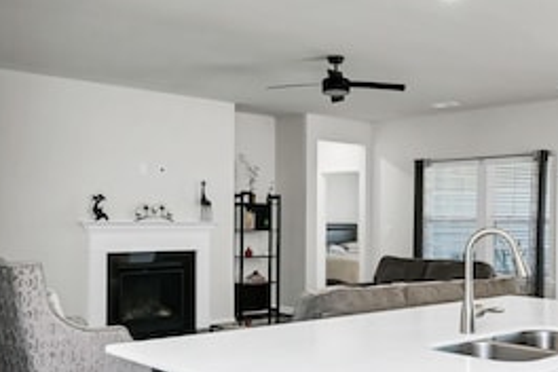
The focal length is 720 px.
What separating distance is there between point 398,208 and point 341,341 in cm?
729

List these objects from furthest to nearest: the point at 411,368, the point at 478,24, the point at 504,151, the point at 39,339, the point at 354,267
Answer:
the point at 354,267
the point at 504,151
the point at 478,24
the point at 39,339
the point at 411,368

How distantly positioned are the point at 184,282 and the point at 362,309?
376 centimetres

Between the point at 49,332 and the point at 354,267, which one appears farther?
the point at 354,267

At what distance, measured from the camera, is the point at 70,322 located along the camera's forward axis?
452 centimetres

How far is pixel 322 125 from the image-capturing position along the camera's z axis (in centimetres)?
912

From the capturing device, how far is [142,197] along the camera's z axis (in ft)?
25.0

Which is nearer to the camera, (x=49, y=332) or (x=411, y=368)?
(x=411, y=368)

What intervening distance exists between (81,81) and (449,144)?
14.6 feet

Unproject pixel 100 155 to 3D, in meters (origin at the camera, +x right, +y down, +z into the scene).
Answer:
(-1.77, -0.29, 7.32)

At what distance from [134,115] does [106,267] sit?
1606mm

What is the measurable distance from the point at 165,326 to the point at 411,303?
12.2 ft

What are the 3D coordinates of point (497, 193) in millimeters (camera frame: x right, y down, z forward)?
(2612, 97, 8414)

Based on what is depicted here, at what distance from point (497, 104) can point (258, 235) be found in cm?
328

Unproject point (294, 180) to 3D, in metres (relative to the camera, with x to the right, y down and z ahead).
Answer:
(0.21, -0.05, 8.97)

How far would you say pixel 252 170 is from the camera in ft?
29.6

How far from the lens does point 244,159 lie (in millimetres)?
9005

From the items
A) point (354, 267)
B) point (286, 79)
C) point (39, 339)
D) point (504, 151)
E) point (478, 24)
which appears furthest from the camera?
point (354, 267)

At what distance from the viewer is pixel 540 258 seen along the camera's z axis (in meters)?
7.76

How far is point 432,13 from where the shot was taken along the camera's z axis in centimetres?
477

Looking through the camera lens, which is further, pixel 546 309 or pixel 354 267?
pixel 354 267

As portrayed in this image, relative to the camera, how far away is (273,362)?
1.99 m

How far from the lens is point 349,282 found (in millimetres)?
10393
